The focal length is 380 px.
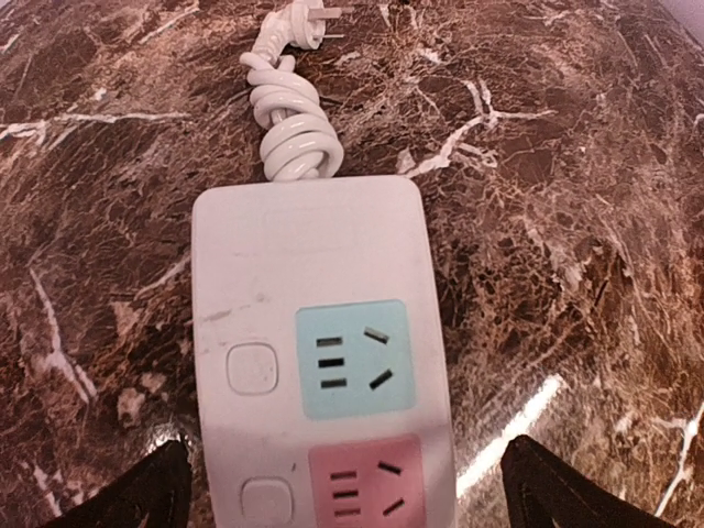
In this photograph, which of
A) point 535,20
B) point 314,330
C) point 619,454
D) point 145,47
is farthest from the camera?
point 535,20

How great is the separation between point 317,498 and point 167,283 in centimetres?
9.9

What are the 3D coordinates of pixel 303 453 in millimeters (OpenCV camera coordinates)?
(-12, 55, 102)

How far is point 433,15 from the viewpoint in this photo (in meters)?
0.192

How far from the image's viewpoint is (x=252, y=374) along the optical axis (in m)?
0.107

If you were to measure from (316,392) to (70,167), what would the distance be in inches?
6.31

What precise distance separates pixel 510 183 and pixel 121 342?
187 millimetres

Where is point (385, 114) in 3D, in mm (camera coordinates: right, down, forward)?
(20, -71, 169)

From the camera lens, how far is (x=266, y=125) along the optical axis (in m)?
0.146

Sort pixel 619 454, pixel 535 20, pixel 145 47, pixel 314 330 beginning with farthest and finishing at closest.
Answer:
pixel 535 20 → pixel 145 47 → pixel 619 454 → pixel 314 330

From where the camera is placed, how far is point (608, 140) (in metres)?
0.181

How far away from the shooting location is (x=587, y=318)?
0.495 ft

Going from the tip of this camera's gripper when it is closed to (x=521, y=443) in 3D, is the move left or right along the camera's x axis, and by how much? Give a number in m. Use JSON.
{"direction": "right", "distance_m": 0.045}

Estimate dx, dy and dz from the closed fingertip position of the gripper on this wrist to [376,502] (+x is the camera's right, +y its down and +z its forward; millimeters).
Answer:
(8, 18, 7)

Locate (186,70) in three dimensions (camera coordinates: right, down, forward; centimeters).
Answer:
(-8.2, -10.2, 16.9)

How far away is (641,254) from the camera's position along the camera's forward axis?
16.3cm

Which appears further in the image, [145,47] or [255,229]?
[145,47]

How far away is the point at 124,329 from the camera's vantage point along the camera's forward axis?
135mm

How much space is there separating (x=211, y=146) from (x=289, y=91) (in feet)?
0.158

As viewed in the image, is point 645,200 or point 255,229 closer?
point 255,229

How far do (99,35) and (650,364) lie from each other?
1.226 feet

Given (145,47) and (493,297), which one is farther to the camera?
(145,47)

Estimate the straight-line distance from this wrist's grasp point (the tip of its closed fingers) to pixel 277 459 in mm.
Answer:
24

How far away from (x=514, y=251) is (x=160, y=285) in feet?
0.497

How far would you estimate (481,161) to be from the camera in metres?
0.166

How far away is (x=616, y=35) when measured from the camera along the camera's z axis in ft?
0.707

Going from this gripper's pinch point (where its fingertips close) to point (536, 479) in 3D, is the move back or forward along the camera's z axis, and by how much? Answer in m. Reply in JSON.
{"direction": "back", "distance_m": 0.018}
